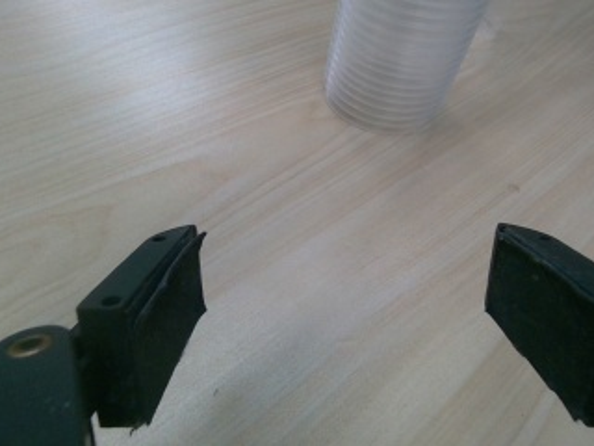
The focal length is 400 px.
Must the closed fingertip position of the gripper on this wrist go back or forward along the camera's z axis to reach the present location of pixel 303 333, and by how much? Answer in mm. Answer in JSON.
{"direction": "forward", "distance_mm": 40}

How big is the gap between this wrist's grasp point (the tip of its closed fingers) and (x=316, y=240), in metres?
0.06

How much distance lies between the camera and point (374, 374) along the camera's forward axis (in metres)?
0.15

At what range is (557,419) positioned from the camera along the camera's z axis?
5.62 inches

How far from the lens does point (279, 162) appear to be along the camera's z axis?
0.664 ft

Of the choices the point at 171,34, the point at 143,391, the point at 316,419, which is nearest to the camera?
the point at 143,391

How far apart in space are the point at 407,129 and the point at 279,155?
2.91 inches

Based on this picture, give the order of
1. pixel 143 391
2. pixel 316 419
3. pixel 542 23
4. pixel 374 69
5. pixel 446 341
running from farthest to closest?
pixel 542 23, pixel 374 69, pixel 446 341, pixel 316 419, pixel 143 391

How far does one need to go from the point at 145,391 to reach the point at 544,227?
0.20m

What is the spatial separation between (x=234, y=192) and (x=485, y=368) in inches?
5.04

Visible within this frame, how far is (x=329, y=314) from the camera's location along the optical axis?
15.8 cm

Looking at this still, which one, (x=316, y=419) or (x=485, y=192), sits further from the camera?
(x=485, y=192)

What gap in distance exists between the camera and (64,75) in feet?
0.74

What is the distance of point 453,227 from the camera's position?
19.0 centimetres

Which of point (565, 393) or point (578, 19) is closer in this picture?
point (565, 393)

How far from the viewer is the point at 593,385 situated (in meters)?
0.07

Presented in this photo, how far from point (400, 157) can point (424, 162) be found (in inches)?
0.52

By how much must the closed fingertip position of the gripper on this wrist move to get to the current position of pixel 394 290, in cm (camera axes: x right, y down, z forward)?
(2.9, 2.1, 5.4)

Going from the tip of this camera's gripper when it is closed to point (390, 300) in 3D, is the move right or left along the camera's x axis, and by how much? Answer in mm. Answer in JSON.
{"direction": "right", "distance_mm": 27}

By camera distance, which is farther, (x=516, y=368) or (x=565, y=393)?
(x=516, y=368)

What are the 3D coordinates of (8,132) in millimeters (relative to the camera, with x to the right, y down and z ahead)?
(-140, -44, 197)

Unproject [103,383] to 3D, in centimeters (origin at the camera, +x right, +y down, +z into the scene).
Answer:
(-3.2, 2.7, 6.7)

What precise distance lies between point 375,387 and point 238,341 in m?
0.05

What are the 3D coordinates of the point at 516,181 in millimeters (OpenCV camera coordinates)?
(118, -22, 212)

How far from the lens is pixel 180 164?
0.20m

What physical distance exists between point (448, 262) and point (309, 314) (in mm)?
68

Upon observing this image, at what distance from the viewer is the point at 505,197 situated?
20.4 centimetres
